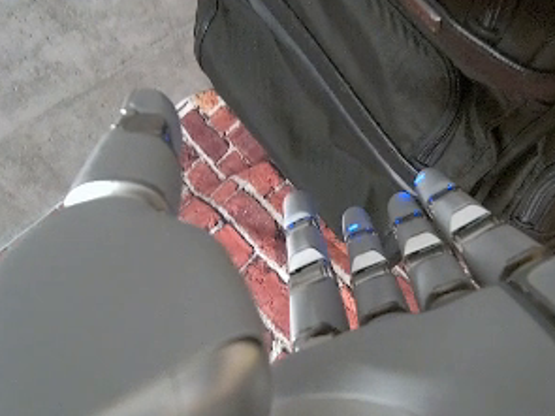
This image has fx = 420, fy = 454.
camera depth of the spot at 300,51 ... 34.1 cm
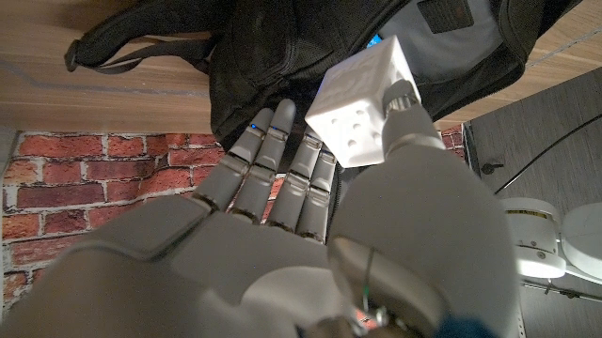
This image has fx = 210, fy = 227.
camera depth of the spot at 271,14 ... 19.5 cm
